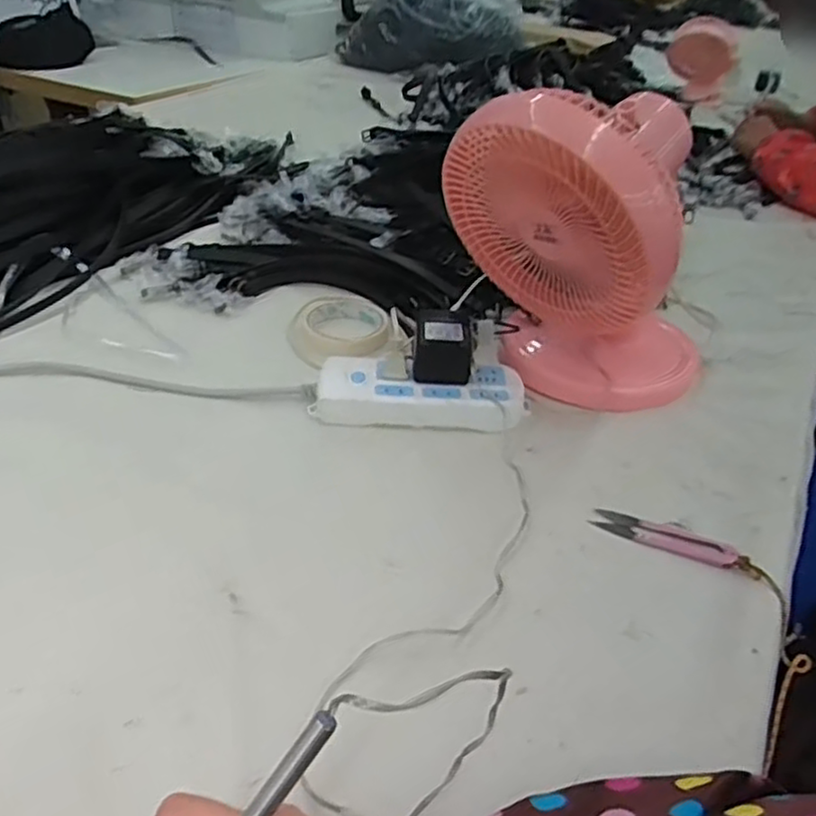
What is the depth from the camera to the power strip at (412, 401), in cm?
65.1
